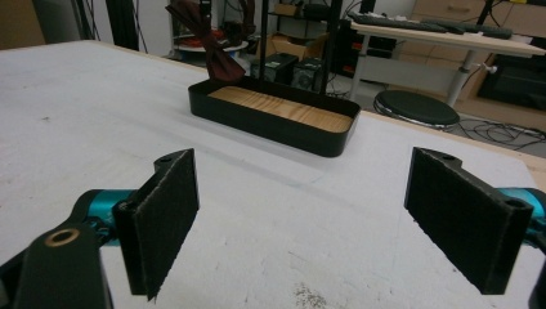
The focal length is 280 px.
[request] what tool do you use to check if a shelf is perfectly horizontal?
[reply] a spirit level
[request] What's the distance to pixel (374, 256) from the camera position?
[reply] Around 18.9 centimeters.
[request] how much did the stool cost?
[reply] can't tell from a photo
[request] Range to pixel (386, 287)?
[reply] Around 17.1 centimeters.
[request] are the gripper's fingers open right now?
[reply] yes, they're apart
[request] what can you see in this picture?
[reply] there's a dark tray with a wood-look base on a white tabletop, a dark red thing hanging above it, two black gripper fingers, and a round stool, a desk and cables behind.
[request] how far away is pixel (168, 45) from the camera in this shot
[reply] Around 234.1 centimeters.
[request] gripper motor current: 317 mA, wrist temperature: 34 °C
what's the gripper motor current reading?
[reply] 317 mA
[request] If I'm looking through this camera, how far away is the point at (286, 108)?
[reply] Around 36.3 centimeters.
